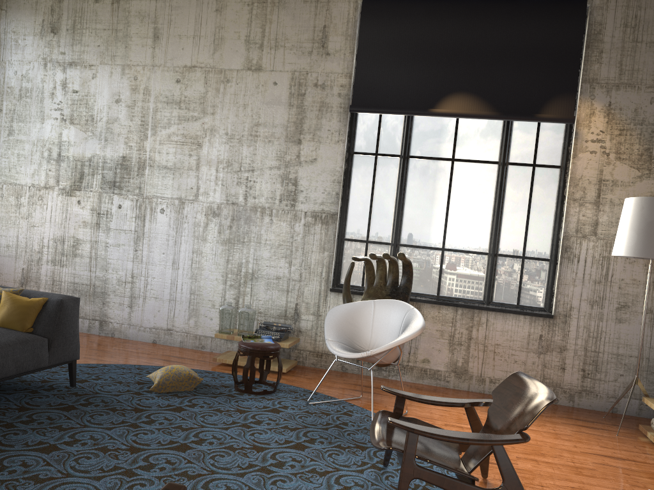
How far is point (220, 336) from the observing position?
6.39 m

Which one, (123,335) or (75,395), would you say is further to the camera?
(123,335)

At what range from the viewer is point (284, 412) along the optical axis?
494 centimetres

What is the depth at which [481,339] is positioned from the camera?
20.9 feet

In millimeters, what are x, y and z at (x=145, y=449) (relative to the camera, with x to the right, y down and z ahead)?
(-1224, 1260, 3827)

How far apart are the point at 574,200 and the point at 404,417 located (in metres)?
3.60

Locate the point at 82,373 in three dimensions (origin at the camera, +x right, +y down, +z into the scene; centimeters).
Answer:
(-238, 107, 551)

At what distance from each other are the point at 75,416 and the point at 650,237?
16.9 ft

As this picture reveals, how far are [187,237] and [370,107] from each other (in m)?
2.76

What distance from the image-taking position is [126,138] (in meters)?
7.28

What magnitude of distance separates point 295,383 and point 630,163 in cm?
426

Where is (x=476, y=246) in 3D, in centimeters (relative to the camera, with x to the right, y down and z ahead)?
(171, -19, 647)

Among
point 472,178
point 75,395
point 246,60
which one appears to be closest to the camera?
point 75,395

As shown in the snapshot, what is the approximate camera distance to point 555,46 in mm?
6134

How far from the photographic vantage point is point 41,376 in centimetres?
528

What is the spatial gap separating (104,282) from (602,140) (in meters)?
6.21

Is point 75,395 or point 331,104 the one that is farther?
point 331,104

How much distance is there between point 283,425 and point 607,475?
8.15ft

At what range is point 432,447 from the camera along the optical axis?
3.60 m

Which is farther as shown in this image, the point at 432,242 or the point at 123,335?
the point at 123,335

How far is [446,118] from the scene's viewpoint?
21.4 ft

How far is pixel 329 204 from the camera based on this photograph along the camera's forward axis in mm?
6722

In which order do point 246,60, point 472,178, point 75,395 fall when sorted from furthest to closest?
point 246,60 > point 472,178 > point 75,395
